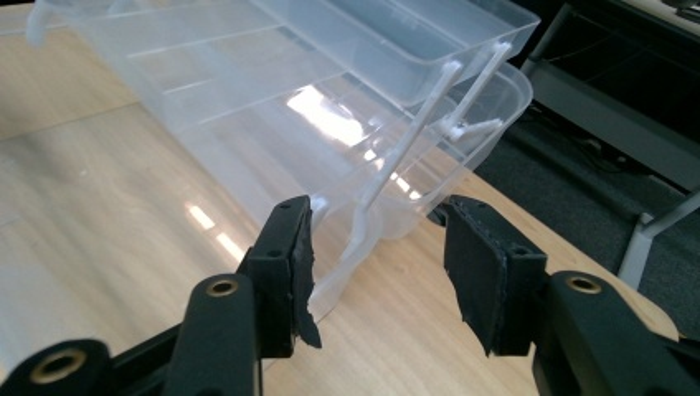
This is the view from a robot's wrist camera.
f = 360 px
[INFO] front-most of the point at <537, 309>, the point at <570, 207>: point at <537, 309>
[INFO] distance camera to the point at <563, 188> (metres): 1.5
[INFO] the point at <124, 228> depth (from camera) (metres): 0.3
[INFO] farthest of the point at <614, 165> and the point at <619, 263>: point at <614, 165>
